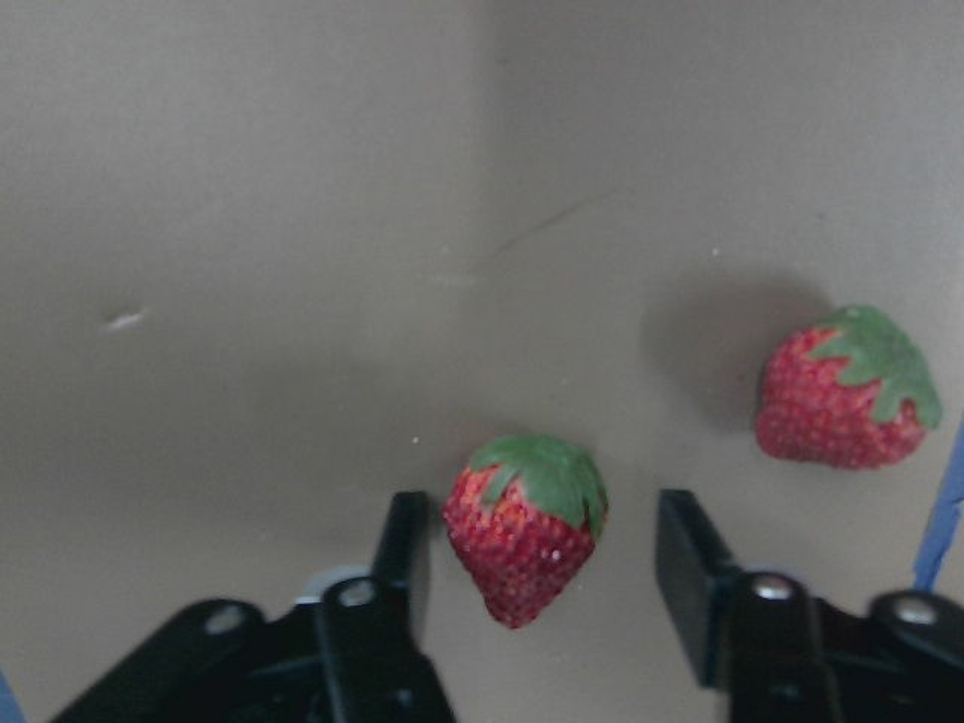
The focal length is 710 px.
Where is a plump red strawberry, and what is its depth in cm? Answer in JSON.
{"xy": [523, 512], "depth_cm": 12.8}
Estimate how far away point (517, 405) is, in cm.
15.1
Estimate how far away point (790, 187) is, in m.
0.14
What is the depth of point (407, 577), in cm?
11.7
